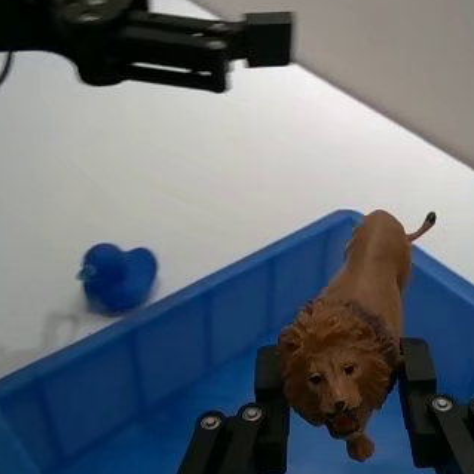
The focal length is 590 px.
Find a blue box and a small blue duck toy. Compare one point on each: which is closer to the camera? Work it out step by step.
Blue box: at (85, 430), depth ≈ 29.7 cm
Small blue duck toy: at (118, 278), depth ≈ 38.0 cm
Depths: 29.7 < 38.0
Answer: blue box
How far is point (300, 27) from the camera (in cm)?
71.3
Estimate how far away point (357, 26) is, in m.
0.65
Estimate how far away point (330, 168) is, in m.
0.56
